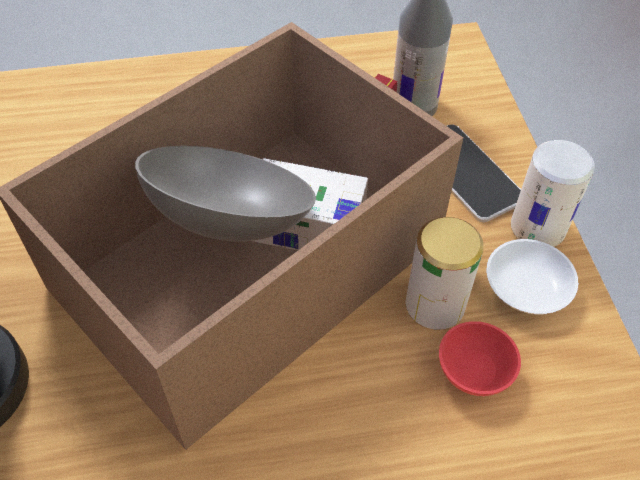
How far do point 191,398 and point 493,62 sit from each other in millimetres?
688

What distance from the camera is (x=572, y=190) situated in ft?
2.58

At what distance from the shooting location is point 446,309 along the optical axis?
77.0 cm

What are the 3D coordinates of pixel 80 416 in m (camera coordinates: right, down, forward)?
(-0.242, 0.178, 0.744)

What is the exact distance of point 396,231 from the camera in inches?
30.34

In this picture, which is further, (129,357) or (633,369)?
(633,369)

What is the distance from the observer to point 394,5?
238.7 centimetres

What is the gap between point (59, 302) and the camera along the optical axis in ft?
2.69

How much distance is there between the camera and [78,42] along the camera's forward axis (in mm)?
2264

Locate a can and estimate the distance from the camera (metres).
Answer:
(443, 272), 0.718 metres

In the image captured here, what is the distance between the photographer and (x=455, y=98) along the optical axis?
1034 millimetres

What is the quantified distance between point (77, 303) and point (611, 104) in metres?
1.81

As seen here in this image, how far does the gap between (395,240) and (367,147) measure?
0.470 feet

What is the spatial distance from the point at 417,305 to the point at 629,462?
0.26 meters

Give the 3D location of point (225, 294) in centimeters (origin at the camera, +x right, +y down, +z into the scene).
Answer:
(-10.6, 6.1, 83.0)

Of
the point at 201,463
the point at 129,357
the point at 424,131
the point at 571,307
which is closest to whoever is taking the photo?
the point at 129,357

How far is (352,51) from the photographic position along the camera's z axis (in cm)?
109.5

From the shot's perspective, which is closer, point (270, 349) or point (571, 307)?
point (270, 349)
